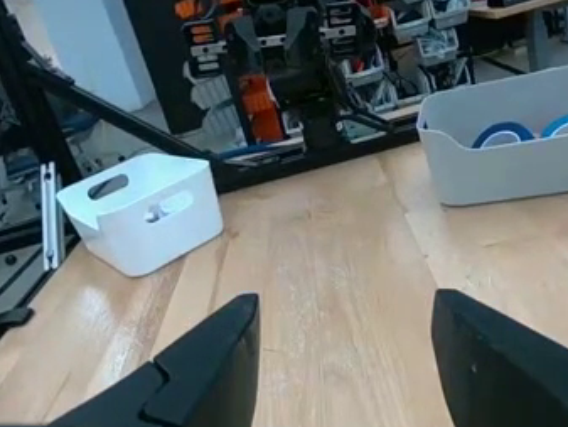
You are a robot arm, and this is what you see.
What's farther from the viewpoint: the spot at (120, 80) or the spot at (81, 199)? the spot at (120, 80)
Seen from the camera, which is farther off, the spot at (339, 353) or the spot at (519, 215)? the spot at (519, 215)
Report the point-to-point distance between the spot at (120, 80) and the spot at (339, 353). about 188.0 in
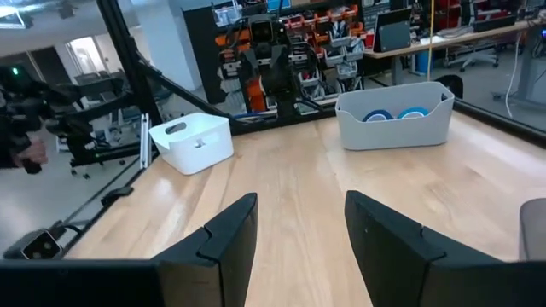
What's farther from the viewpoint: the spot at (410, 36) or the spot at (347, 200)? the spot at (410, 36)
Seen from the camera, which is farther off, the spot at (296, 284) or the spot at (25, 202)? the spot at (25, 202)
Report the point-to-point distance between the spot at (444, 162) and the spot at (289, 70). about 12.6 in
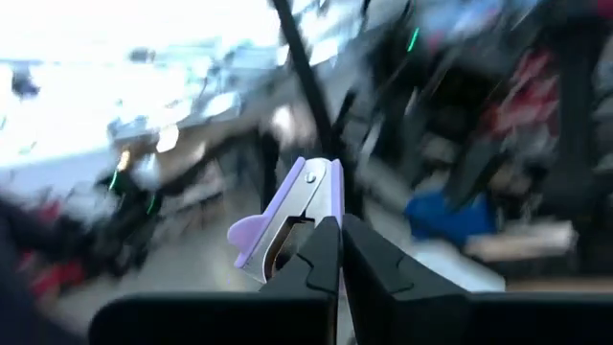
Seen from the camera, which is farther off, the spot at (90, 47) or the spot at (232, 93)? the spot at (232, 93)
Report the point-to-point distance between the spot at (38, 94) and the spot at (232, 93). about 77.3 in
